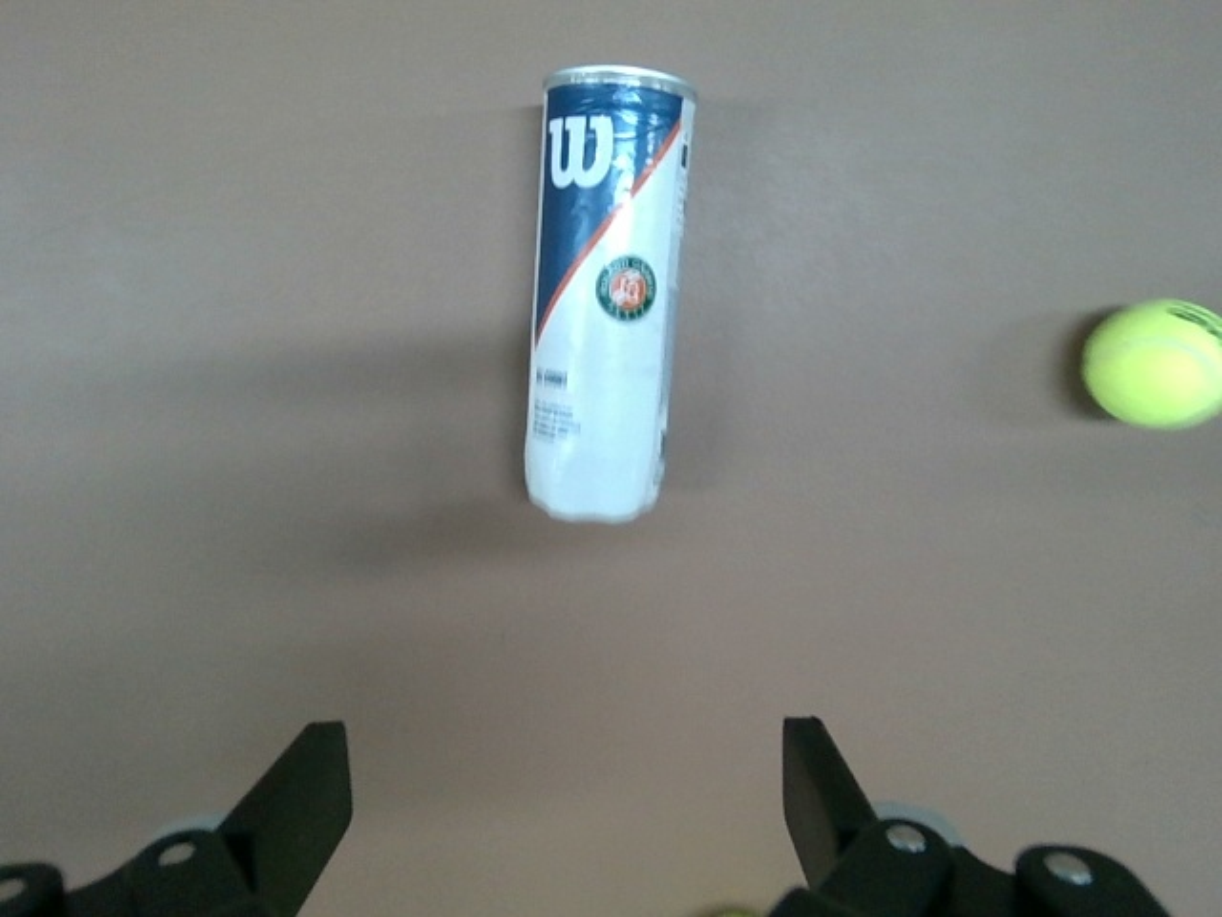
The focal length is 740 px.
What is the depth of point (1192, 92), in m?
0.388
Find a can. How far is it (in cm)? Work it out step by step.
Position in the image: (617, 123)
Edges: (596, 520), (621, 68)
Span in pixels = √((621 - 596)² + (520 - 68)²) = 453 px
Real span ≈ 20.9 cm
Distance from the camera = focal length × real span / span in pixels = 740 × 20.9 / 453 = 34.1 cm
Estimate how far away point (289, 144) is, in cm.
39.3
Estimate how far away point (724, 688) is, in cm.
46.8
